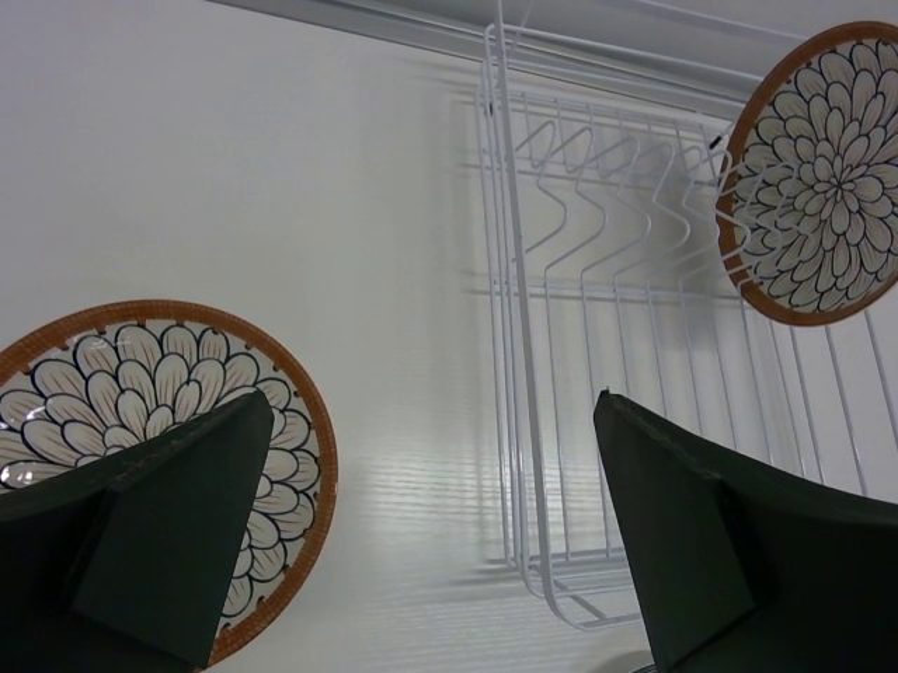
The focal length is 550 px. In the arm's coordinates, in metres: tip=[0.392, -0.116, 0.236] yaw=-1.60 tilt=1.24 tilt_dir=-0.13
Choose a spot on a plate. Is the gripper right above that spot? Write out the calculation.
Plate: pixel (808, 202)
Where the gripper would land: (340, 482)
Error right in the picture ≈ 0.293 m
Error up in the picture ≈ 0.181 m
Picture right, in the arm's axes = (cos(yaw), sin(yaw)) = (cos(-1.60), sin(-1.60)) = (-0.029, -1.000)
Picture up, in the arm's axes = (-sin(yaw), cos(yaw)) = (1.000, -0.029)
Move = error right · picture right + error up · picture up = 0.293 · (-0.029, -1.000) + 0.181 · (1.000, -0.029) = (0.173, -0.298) m
Target = tip + move = (0.392, -0.116) + (0.173, -0.298) = (0.565, -0.414) m
Length of the move = √(0.173² + (-0.298)²) = 0.345 m
Lined up (within 0.02 m)? 0.345 ≥ 0.02, so no
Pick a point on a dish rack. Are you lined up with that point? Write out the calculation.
Dish rack: pixel (612, 293)
Where the gripper would land: (340, 482)
Error right in the picture ≈ 0.212 m
Error up in the picture ≈ 0.155 m
Picture right, in the arm's axes = (cos(yaw), sin(yaw)) = (cos(-1.60), sin(-1.60)) = (-0.029, -1.000)
Picture up, in the arm's axes = (-sin(yaw), cos(yaw)) = (1.000, -0.029)
Move = error right · picture right + error up · picture up = 0.212 · (-0.029, -1.000) + 0.155 · (1.000, -0.029) = (0.149, -0.216) m
Target = tip + move = (0.392, -0.116) + (0.149, -0.216) = (0.541, -0.332) m
Length of the move = √(0.149² + (-0.216)²) = 0.262 m
Lined up (within 0.02 m)? 0.262 ≥ 0.02, so no
